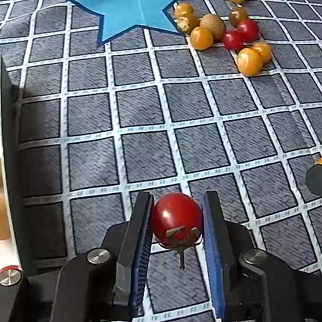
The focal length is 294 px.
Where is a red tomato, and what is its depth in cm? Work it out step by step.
Location: (177, 218)
Edge pixels: (162, 247), (191, 197)
Span in pixels = sqrt((191 - 162)^2 + (247 - 197)^2) = 58 px
True span: about 2.2 cm
Depth = focal length * true span / span in pixels = 294 * 2.2 / 58 = 11.2 cm
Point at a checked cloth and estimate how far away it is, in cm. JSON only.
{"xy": [156, 104], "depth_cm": 22.7}
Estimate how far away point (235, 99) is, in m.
0.241
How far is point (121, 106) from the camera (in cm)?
22.4
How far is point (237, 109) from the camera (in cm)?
23.5
